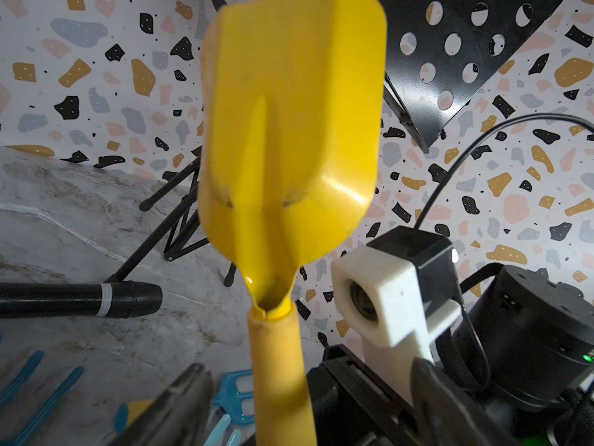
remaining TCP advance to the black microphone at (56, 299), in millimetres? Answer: 144
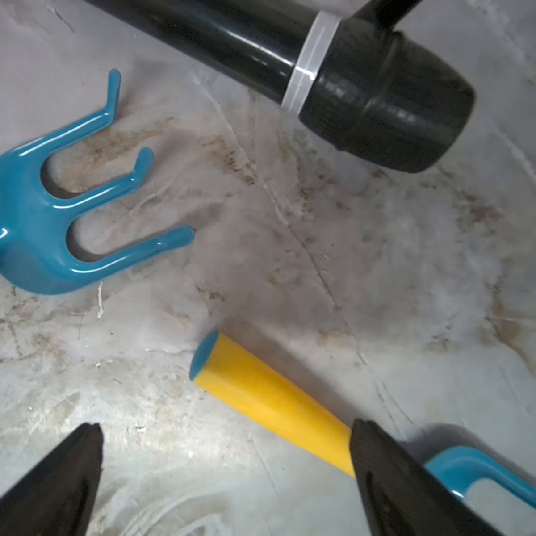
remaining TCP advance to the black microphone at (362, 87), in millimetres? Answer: 70
